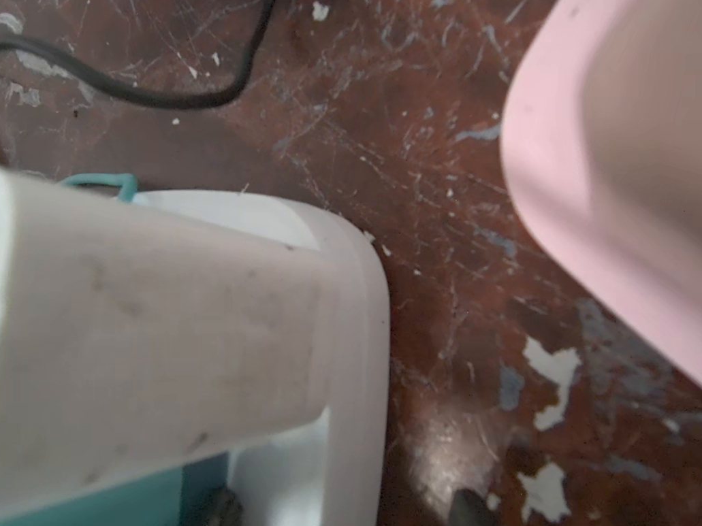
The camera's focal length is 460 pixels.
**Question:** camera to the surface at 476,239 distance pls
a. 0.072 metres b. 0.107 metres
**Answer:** b.

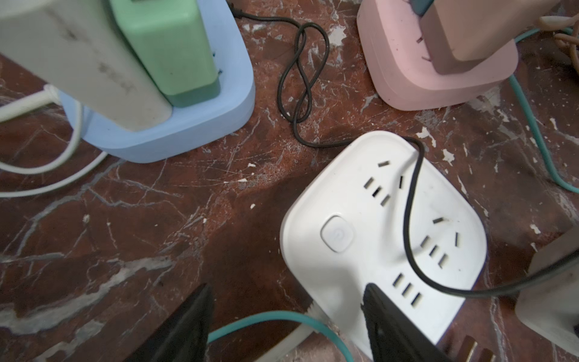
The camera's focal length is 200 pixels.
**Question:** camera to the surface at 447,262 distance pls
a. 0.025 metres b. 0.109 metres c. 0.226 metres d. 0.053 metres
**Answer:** b.

